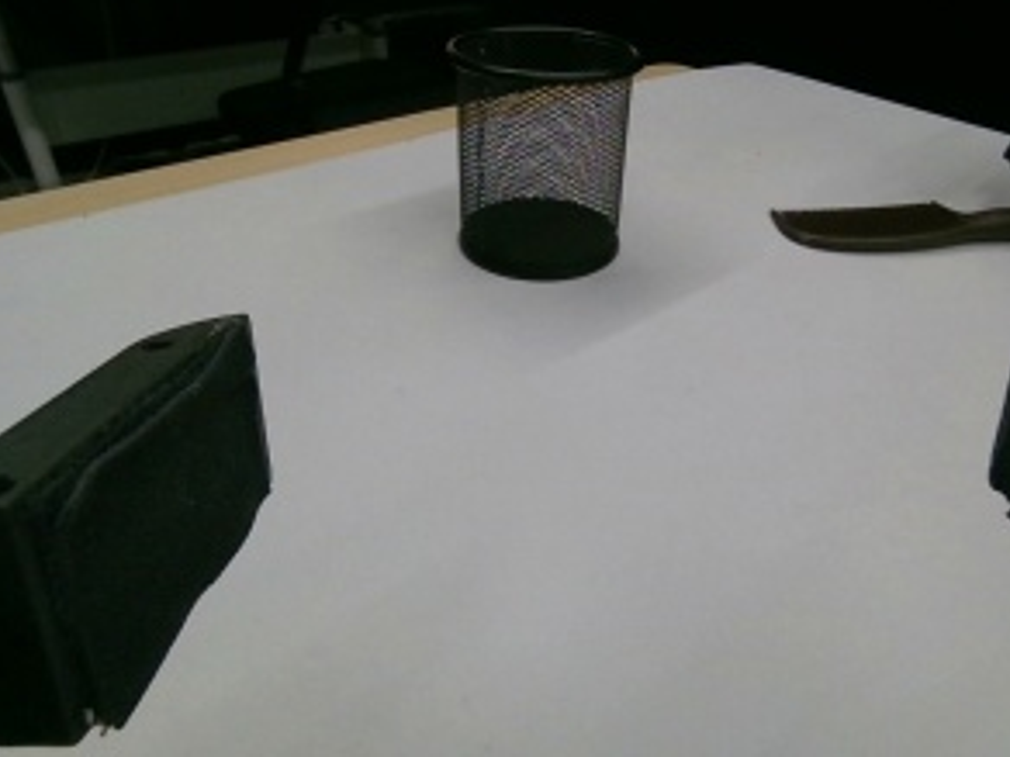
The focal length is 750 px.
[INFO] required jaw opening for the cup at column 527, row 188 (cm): 7.4
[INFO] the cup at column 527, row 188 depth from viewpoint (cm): 33.7
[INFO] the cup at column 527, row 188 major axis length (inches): 4.9
